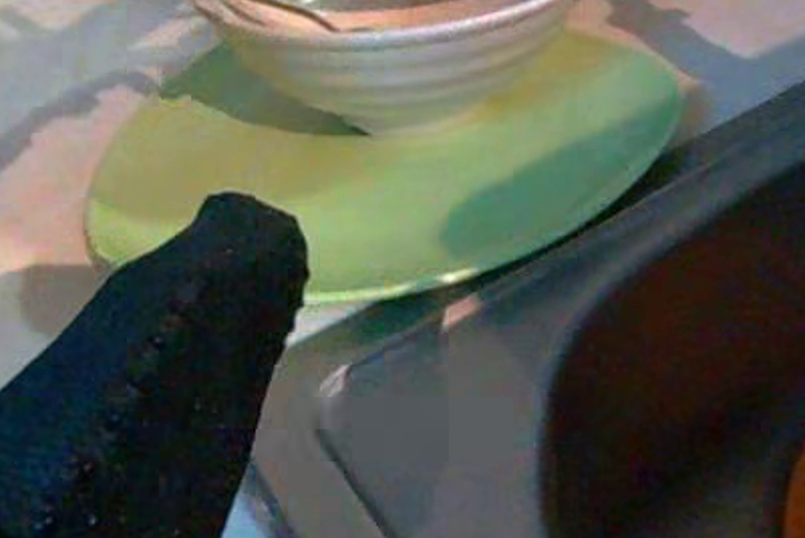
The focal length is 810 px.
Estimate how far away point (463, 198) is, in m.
0.29
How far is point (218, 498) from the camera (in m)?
0.08
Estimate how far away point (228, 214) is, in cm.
9.1
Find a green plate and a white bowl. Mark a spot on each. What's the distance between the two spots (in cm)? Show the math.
Green plate: pixel (403, 212), depth ≈ 28.9 cm
White bowl: pixel (421, 49), depth ≈ 27.3 cm
Difference in the image plane ≈ 5.6 cm
Depth difference = 28.9 − 27.3 = 1.6 cm
Distance = √(difference in the image plane² + depth difference²) = √(5.6² + 1.6²) = 5.8 cm
